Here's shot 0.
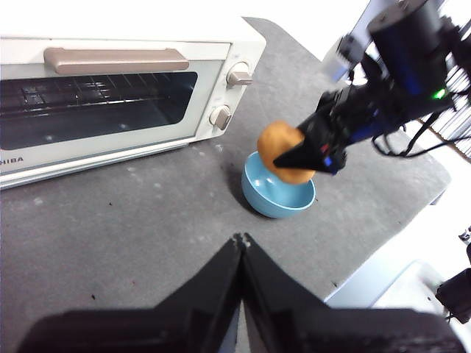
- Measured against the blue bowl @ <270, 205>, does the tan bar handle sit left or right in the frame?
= left
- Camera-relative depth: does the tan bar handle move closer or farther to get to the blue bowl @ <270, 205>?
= farther
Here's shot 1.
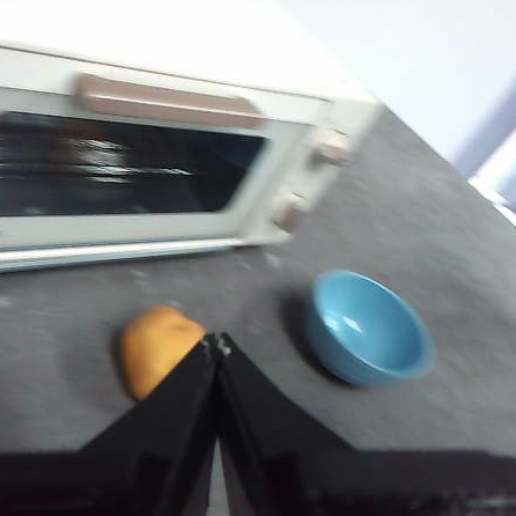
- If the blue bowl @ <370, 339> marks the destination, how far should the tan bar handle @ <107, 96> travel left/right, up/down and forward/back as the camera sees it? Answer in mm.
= 218 to the right, then 181 down, then 230 forward
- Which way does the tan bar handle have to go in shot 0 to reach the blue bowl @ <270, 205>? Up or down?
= down
